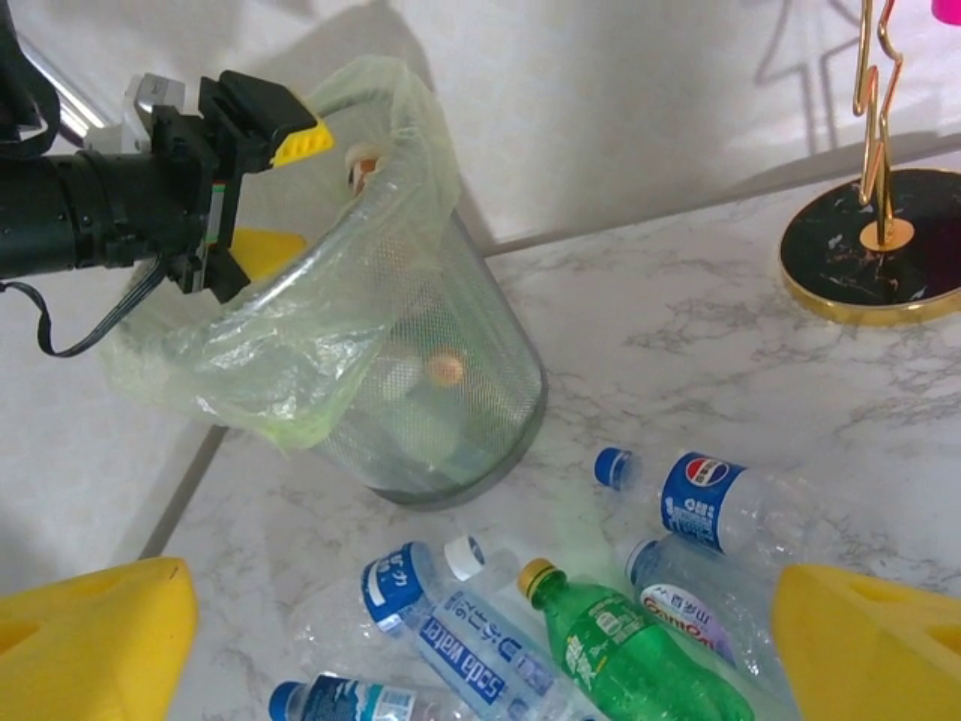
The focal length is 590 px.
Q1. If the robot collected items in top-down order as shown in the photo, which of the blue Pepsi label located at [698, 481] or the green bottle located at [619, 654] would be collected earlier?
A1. the blue Pepsi label

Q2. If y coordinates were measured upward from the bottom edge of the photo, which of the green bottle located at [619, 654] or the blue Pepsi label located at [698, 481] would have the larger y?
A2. the blue Pepsi label

